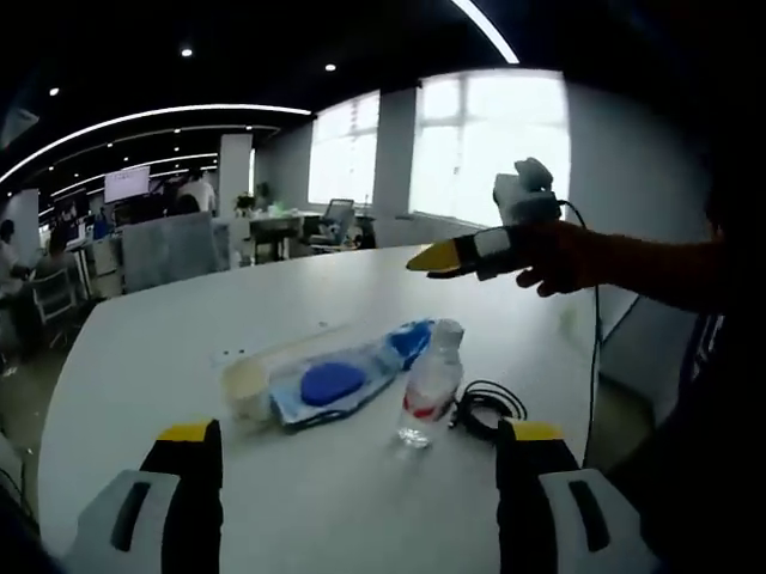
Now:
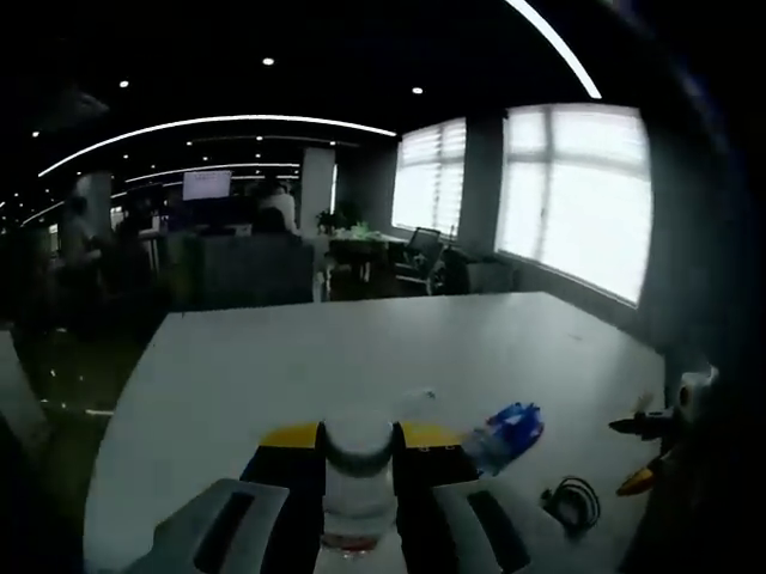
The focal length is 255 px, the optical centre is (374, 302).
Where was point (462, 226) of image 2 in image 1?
[376, 193]
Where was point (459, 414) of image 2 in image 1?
[351, 337]
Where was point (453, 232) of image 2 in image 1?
[367, 200]
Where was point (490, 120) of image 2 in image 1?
[403, 90]
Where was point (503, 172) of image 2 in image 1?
[416, 138]
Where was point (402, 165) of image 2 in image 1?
[317, 142]
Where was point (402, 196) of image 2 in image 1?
[318, 172]
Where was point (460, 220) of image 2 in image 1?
[374, 188]
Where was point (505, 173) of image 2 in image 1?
[418, 139]
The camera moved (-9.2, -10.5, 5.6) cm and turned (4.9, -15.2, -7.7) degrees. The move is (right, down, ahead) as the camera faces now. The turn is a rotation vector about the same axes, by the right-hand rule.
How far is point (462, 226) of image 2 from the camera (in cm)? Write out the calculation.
Match in image 1: (376, 193)
Lens distortion: too large to triangulate
Depth ≈ 282.4 cm
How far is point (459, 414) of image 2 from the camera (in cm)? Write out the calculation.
Match in image 1: (351, 337)
Lens distortion: too large to triangulate
Depth ≈ 44.9 cm
